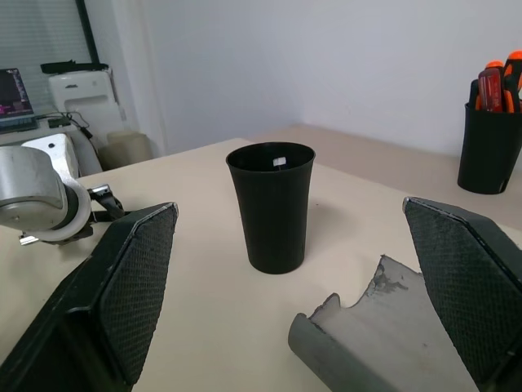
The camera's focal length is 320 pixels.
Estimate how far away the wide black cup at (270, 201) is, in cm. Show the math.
Real span: about 13.3 cm
Endpoints: (270, 142), (270, 273)
Apparent span = 273 - 142 = 131 px
Depth = focal length * real span / apparent span = 320 * 13.3 / 131 = 32.5 cm
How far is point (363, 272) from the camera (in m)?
0.314
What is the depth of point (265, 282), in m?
0.312
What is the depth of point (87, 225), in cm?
33.1
